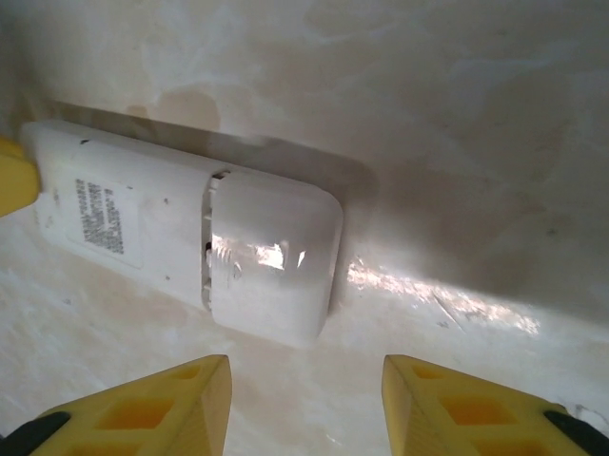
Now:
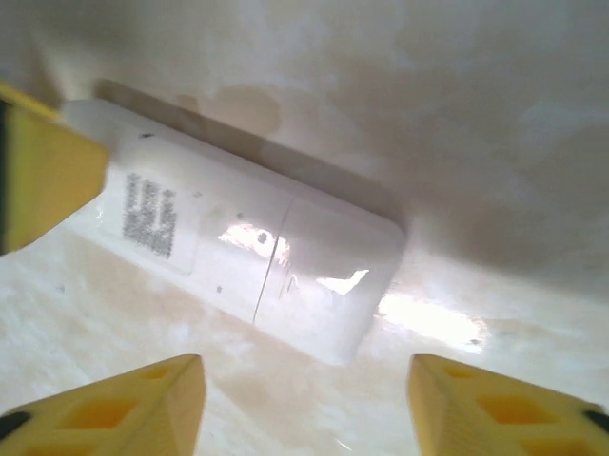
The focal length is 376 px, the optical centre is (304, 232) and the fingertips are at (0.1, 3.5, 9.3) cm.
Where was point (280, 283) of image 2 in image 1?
[225, 272]
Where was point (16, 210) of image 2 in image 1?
out of view
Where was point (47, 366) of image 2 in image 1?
[69, 374]
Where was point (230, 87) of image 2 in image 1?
[170, 91]
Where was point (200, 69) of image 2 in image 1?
[142, 78]
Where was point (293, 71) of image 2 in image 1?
[221, 67]
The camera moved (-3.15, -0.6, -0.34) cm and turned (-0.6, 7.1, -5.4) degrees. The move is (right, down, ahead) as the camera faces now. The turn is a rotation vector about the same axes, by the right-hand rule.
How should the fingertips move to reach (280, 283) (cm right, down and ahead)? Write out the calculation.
In image 1: (225, 272)
Lens distortion: small
With the camera's turn undone = (225, 272) rotated by (0.6, -7.1, 5.4) degrees = (172, 259)
Disparity in x = 172 - 280 = -108 px
Pixels from centre = 172 - 304 = -132 px
Depth = (focal length · move right - pixels from centre · move ahead) / disparity = (376 · (-3.15) - (-132) · (-0.34)) / (-108) = (-1184.4 - 44.88) / (-108) = -1229.28 / (-108) = 11.4 cm
Right of the camera = (x - centre x) · depth / focal length = (280 - 304) · 11.4 / 376 = -0.7 cm
Down from the camera = (y - centre y) · depth / focal length = (283 - 232) · 11.4 / 376 = 1.5 cm
From the fingertips = (right, down, depth) - fingertips = (-0.7, 1.5, 11.4) - (0.1, 3.5, 9.3) = (-0.8, -2.0, 2.1) cm
Is that point where the fingertips would close? no
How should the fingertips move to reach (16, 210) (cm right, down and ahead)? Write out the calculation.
In image 1: out of view, so can't triangulate
Depth ≈ 8.7 cm
Right of the camera ≈ -6.8 cm
Down from the camera ≈ -0.5 cm
From the fingertips = (right, down, depth) - fingertips = (-6.8, -0.5, 8.7) - (0.1, 3.5, 9.3) = (-6.9, -4.0, -0.6) cm
Is that point where the fingertips would close? no
